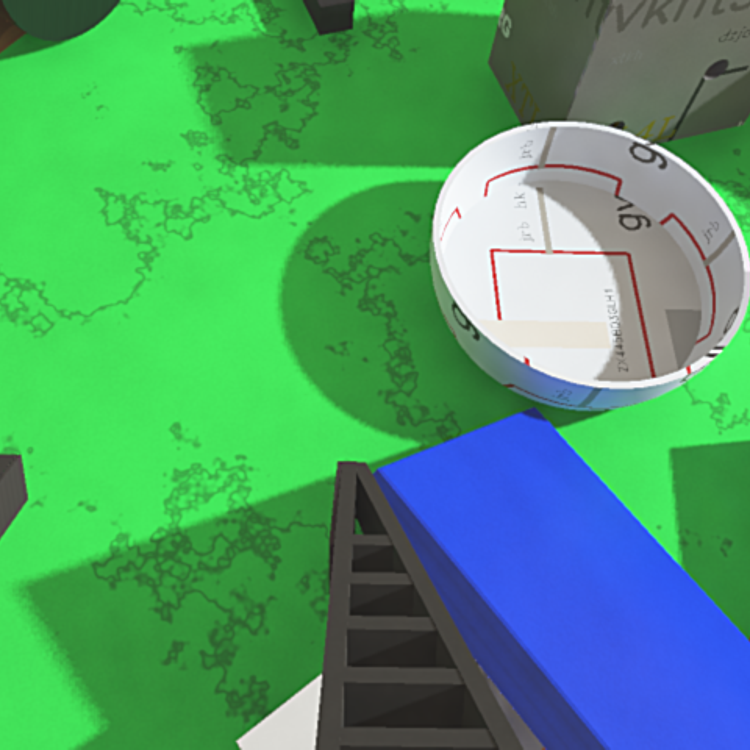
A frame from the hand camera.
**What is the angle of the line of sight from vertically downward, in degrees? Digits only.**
28

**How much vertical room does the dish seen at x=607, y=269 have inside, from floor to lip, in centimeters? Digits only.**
2.0

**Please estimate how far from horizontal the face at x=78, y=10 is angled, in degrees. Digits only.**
90

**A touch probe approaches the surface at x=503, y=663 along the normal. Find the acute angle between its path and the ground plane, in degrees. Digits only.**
36

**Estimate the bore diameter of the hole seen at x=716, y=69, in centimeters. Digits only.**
0.8

